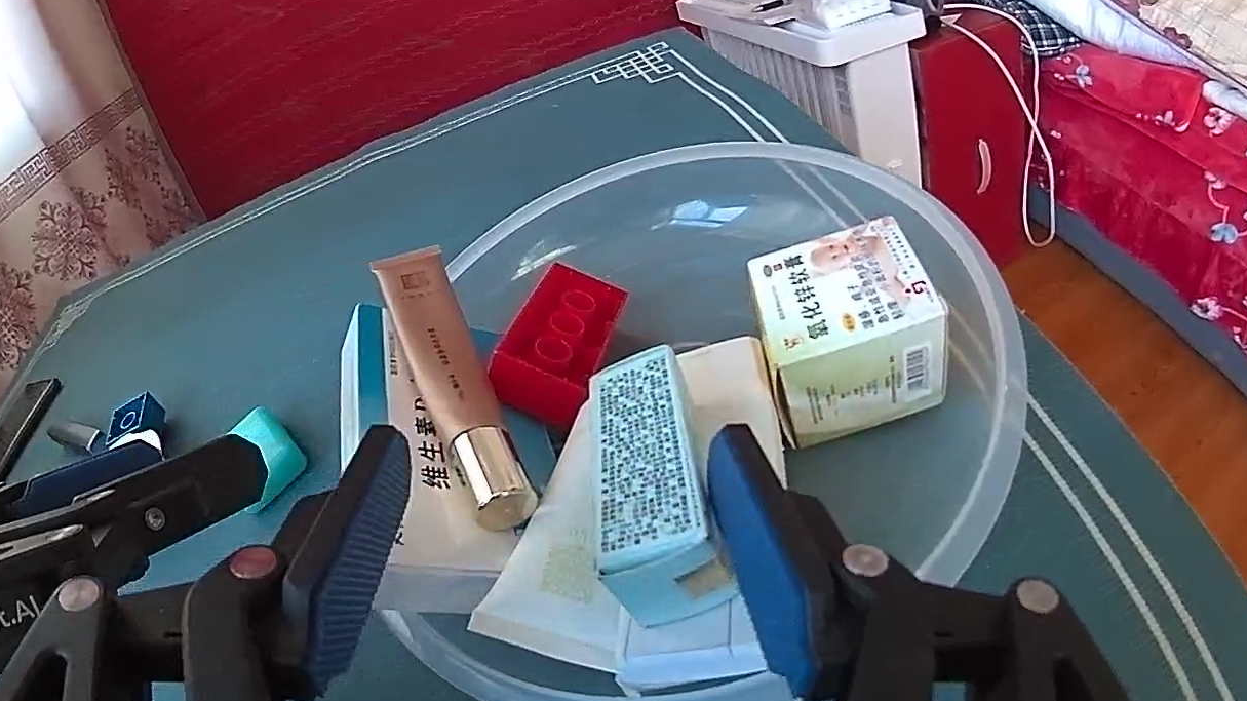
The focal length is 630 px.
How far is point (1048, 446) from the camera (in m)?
0.151
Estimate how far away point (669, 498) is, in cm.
11.8
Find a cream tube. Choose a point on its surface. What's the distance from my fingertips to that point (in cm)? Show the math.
Where the fingertips would meet: pixel (561, 451), depth ≈ 12.9 cm
Cream tube: pixel (434, 337), depth ≈ 20.7 cm
Forward = object depth − fingertip depth = 20.7 − 12.9 = 7.8 cm
Right of the fingertips ≈ -4.1 cm
Down from the fingertips ≈ -1.6 cm
Distance = √(forward² + right² + down²) = √(7.8² + (-4.1)² + (-1.6)²) = 9.0 cm
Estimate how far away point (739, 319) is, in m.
0.231
